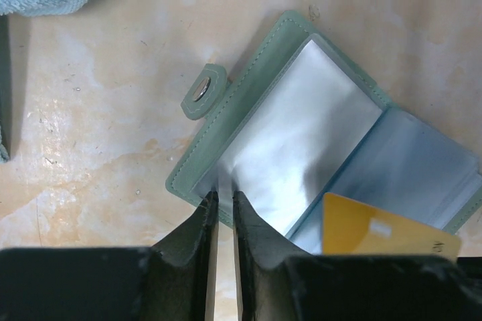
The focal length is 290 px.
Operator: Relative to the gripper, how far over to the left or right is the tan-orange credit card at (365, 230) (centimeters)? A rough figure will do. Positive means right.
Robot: +6
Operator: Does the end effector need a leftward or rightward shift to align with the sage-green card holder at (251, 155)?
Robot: right
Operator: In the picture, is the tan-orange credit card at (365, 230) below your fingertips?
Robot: yes
